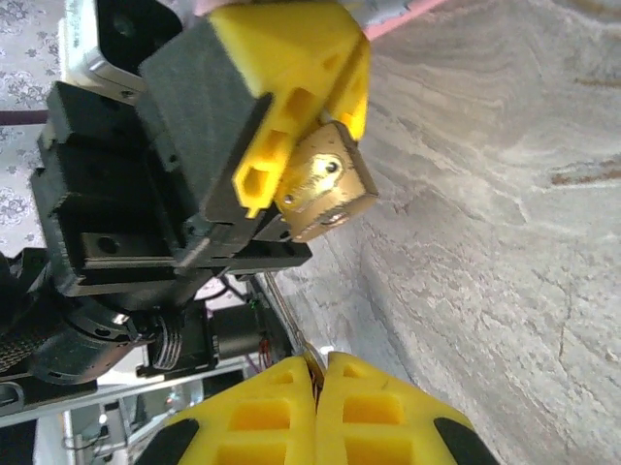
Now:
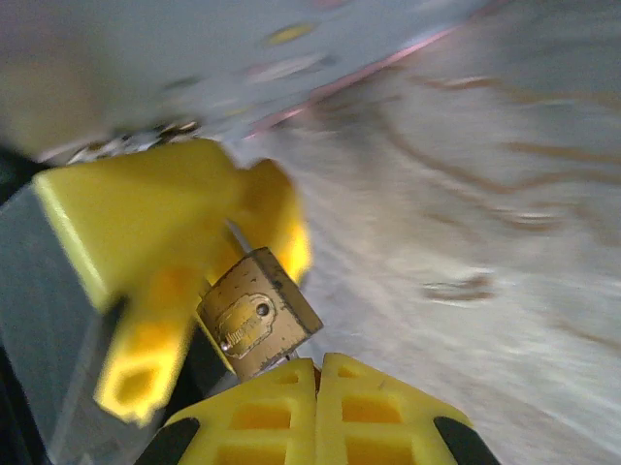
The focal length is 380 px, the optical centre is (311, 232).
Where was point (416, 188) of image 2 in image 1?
[580, 52]
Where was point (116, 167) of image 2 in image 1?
moved
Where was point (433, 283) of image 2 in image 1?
[564, 165]
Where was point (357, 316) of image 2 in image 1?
[436, 223]
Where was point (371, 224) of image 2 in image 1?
[493, 110]
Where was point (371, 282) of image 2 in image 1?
[470, 179]
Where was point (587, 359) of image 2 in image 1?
out of view
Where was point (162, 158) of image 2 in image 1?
moved
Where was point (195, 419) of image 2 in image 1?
on the gripper
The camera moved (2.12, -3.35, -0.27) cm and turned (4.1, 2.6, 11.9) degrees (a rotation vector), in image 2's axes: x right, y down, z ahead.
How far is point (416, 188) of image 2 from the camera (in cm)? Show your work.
Match in image 1: (580, 52)
Lens distortion: small
With the camera's turn undone = (580, 52) rotated by (-4.1, -2.6, -11.9) degrees = (509, 42)
Disparity in y = 42 - 188 = -146 px
Pixels from centre = 42 - 232 = -190 px
Depth = (focal length * move down - pixels from centre * move ahead) / disparity = (380 * (-3.35) - (-190) * (-0.27)) / (-146) = (-1273 - 51.3) / (-146) = -1324.3 / (-146) = 9.1 cm
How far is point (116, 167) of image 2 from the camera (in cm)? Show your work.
Match in image 1: it moved, so can't triangulate
Depth by eye ~ 7.5 cm
